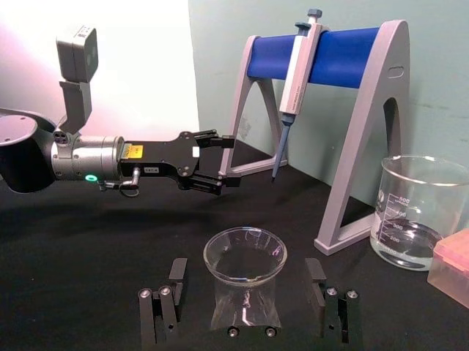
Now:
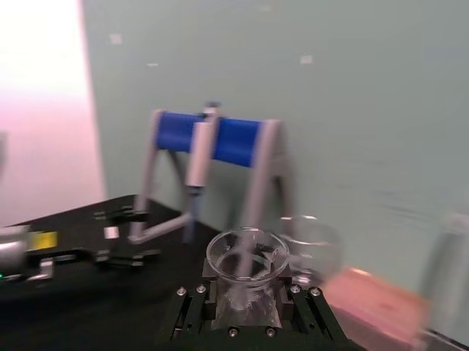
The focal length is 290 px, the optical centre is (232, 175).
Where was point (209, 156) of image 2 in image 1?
[306, 77]
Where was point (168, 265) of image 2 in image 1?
[253, 201]
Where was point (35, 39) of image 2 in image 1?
out of view
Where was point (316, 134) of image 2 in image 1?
[456, 44]
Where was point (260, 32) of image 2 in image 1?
out of view
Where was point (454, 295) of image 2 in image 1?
out of view
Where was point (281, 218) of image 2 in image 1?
[387, 158]
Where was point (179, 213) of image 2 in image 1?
[269, 156]
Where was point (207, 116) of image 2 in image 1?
[305, 28]
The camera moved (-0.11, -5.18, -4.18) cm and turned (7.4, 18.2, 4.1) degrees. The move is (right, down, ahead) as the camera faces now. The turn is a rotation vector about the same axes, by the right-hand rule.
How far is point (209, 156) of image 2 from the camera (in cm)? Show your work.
Match in image 1: (306, 77)
Lens distortion: small
Corrected for the turn = (306, 77) rotated by (-7.4, -18.2, -4.1) degrees = (206, 118)
Parallax in y = 118 - 156 = -38 px
Pixels from centre = 118 - 175 = -57 px
Depth = (focal length * move down - pixels from centre * move ahead) / parallax = (290 * (-5.18) - (-57) * (-4.18)) / (-38) = (-1502.2 - 238.26) / (-38) = -1740.46 / (-38) = 45.8 cm
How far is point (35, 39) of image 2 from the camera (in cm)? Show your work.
Match in image 1: out of view, so can't triangulate
Estimated depth ~ 84.7 cm
